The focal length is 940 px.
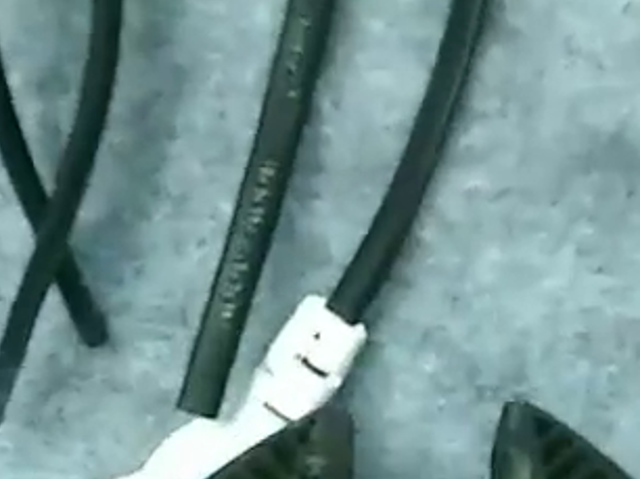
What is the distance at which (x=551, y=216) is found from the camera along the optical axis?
0.112 m

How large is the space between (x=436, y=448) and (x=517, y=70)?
1.97 inches

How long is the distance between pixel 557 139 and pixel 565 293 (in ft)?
0.063

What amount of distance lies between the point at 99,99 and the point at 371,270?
37 mm

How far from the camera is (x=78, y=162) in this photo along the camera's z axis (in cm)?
11.2

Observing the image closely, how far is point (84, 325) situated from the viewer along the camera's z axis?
12.5cm

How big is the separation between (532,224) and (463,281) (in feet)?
0.037

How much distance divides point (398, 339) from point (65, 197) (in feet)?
0.142

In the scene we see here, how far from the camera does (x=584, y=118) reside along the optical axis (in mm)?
108

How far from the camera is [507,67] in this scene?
4.25 inches

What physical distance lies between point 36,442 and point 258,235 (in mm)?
48

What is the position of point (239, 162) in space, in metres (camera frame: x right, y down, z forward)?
(-0.010, -0.009, 0.118)

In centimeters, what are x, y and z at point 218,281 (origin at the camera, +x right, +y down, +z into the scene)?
(-1.2, 0.5, 11.1)

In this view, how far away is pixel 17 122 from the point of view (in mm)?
115

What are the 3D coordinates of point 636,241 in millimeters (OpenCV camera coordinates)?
(38, 0, 110)

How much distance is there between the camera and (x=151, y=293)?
4.91 inches

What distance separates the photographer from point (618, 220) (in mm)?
110

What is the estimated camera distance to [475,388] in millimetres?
119
